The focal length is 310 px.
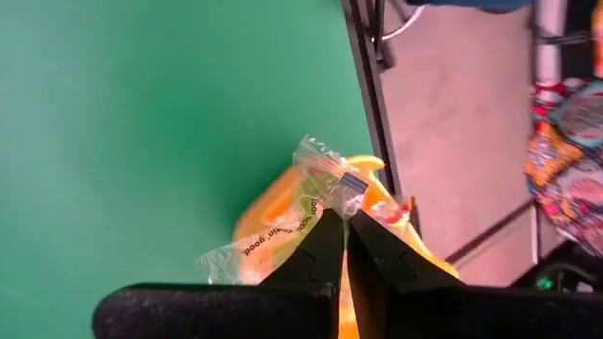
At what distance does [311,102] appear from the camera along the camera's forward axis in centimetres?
20.7

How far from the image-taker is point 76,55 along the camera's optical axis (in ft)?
0.479

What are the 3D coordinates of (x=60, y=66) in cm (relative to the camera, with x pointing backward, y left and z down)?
(-14.4, 11.3, -4.9)

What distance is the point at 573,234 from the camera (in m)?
1.665

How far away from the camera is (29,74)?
140mm

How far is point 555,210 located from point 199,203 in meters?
2.107

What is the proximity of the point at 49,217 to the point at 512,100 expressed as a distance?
188.9 cm

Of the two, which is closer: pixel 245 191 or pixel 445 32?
pixel 245 191

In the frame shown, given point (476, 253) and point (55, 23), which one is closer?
point (55, 23)

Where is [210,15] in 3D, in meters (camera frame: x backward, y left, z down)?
(-0.168, 0.050, -0.084)

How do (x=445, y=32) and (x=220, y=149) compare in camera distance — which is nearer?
(x=220, y=149)

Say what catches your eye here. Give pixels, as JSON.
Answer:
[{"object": "clear-wrapped candy", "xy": [282, 236]}]

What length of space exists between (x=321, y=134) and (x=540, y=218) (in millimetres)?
2238

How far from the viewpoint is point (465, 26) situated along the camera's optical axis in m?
1.316

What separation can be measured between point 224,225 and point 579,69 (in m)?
1.952

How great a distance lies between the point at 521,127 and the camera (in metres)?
1.643

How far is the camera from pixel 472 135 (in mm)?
1490

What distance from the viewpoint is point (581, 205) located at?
61.71 inches
